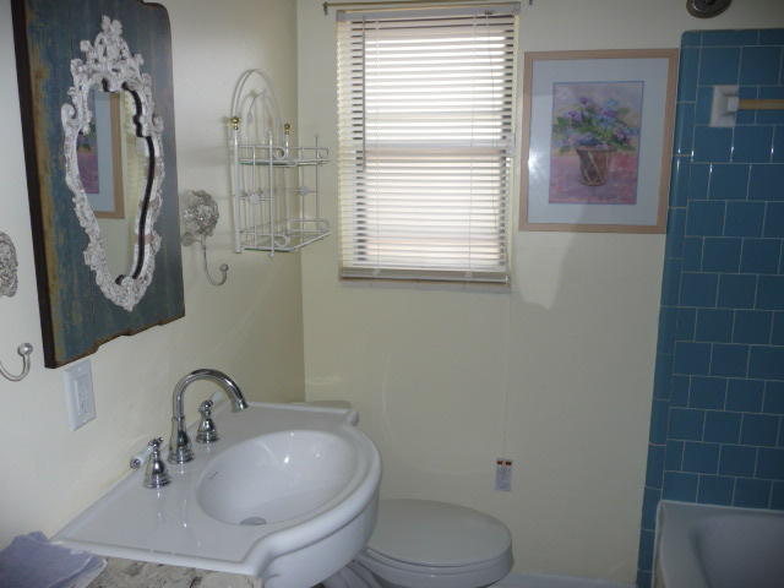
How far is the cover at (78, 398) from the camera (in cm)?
102.6
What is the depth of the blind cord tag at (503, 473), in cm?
219.3
